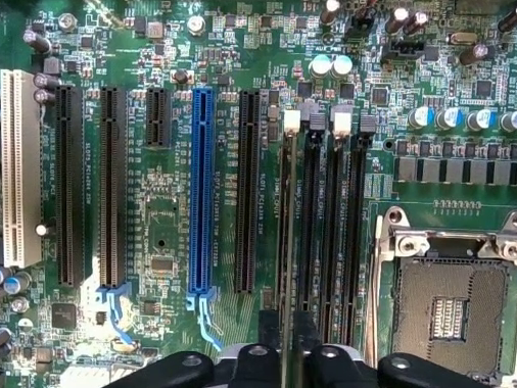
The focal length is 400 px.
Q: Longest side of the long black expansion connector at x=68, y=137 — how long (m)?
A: 0.088
